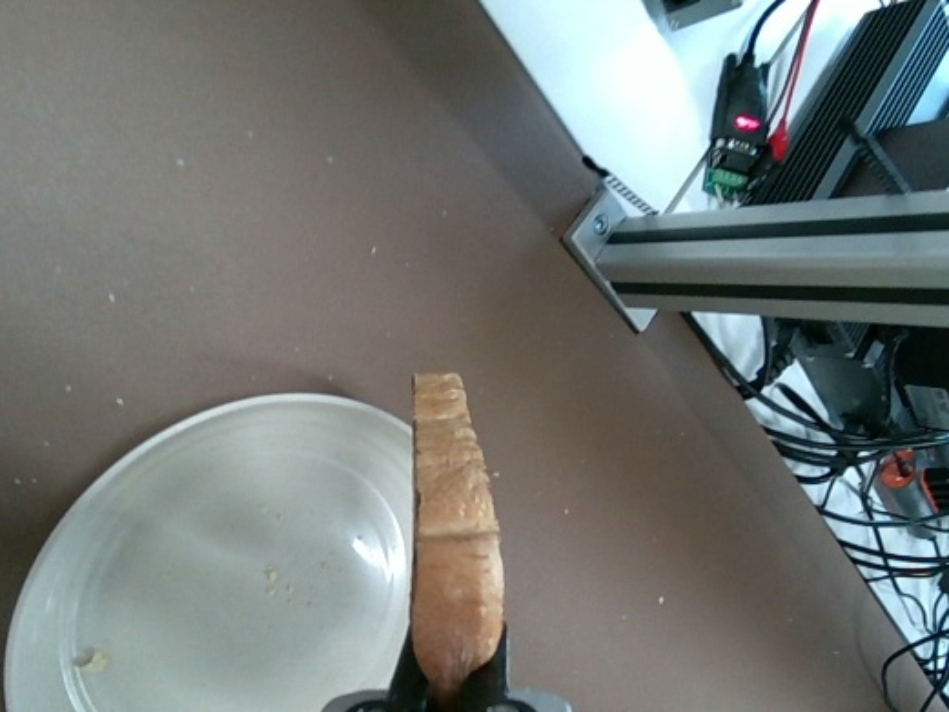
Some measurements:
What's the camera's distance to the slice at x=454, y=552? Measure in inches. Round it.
5 in

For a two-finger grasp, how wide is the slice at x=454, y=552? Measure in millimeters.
17 mm

